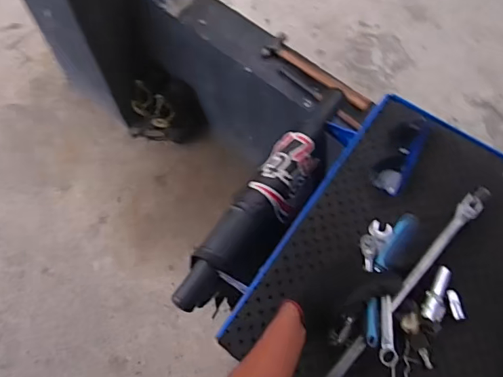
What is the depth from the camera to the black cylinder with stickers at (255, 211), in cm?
70.9
